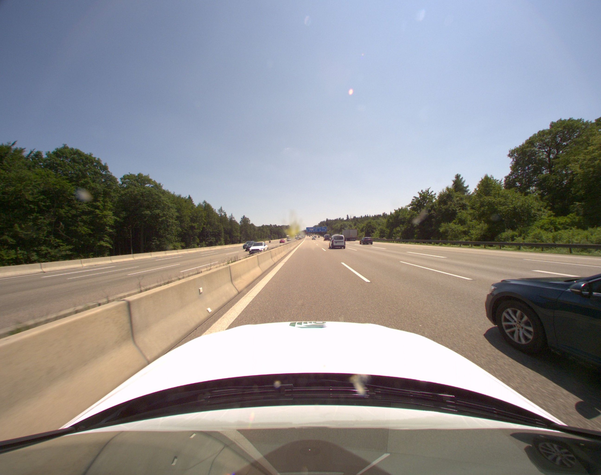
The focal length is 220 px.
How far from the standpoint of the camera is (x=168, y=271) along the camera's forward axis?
48.6ft

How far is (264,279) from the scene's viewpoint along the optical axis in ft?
26.9

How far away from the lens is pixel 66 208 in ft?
142

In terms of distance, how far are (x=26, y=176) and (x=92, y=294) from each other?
5089 cm

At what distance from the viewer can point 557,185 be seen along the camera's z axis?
118ft

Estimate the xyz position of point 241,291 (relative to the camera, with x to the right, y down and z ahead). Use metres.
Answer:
(-1.78, 1.55, 6.35)

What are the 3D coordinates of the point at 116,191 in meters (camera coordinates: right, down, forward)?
(-44.26, -10.42, 52.85)

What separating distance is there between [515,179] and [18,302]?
63.8m

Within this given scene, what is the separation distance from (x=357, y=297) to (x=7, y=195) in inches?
2319

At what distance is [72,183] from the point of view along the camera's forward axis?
43985 millimetres

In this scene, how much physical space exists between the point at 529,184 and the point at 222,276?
58.5m

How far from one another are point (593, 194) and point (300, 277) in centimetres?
4017

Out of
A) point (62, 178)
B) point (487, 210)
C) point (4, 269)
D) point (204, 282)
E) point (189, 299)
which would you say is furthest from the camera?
point (62, 178)

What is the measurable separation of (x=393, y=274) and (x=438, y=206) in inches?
1791

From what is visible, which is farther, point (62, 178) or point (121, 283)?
point (62, 178)

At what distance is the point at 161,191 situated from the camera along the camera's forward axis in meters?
65.6

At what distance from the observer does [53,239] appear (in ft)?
135

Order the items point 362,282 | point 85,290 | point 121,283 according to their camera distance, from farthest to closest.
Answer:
point 121,283 → point 85,290 → point 362,282

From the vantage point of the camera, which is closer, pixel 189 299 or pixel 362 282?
pixel 189 299

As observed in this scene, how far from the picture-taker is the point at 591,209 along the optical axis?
3044 centimetres

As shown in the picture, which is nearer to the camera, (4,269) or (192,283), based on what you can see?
(192,283)

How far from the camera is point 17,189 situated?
3615cm

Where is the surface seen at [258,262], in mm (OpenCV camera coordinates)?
(-1994, 1136, 9719)
